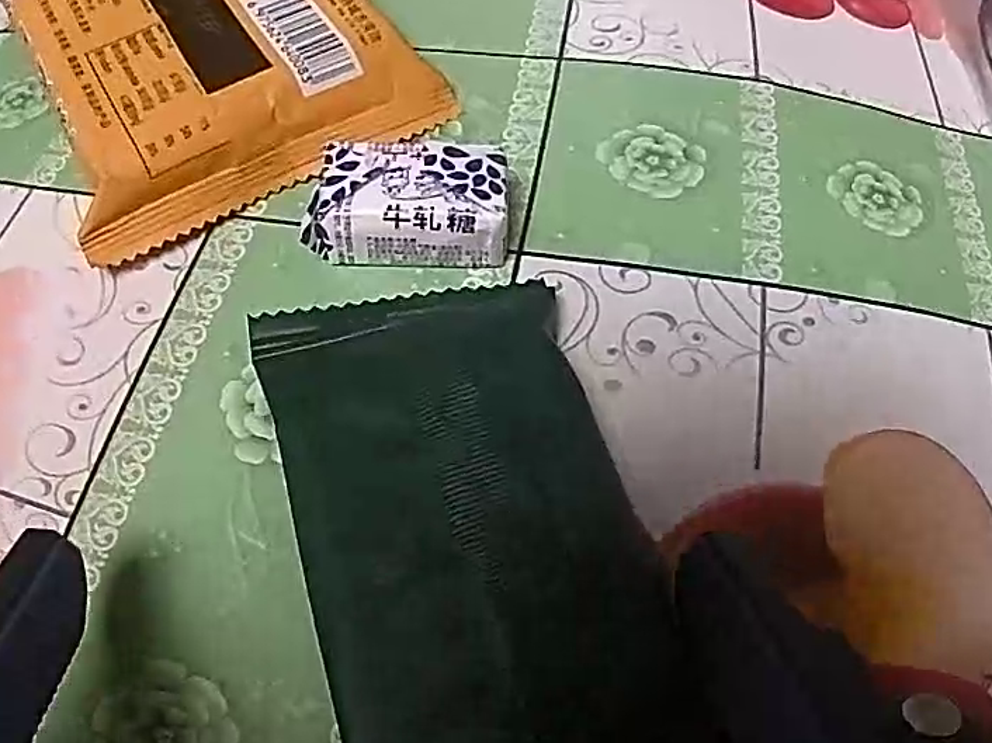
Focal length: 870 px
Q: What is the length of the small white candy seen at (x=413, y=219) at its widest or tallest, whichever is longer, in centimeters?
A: 3.5 centimeters.
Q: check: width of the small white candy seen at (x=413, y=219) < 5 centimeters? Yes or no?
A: Yes.
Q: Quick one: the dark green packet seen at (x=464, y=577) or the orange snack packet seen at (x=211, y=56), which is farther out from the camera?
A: The orange snack packet.
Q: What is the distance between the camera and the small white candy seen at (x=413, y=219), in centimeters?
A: 14.9 centimeters.
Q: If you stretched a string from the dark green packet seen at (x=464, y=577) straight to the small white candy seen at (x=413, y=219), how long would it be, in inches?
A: 2.5 inches.
